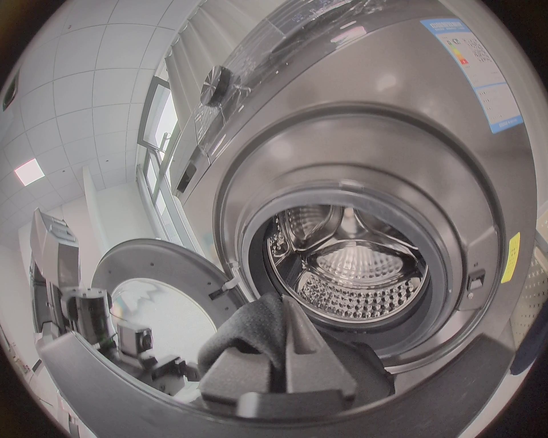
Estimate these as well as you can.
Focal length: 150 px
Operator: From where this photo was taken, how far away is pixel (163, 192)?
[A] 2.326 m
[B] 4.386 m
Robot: A
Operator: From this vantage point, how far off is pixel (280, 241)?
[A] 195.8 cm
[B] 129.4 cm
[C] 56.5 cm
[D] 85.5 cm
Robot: C
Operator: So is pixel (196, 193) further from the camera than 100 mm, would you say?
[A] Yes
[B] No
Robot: A
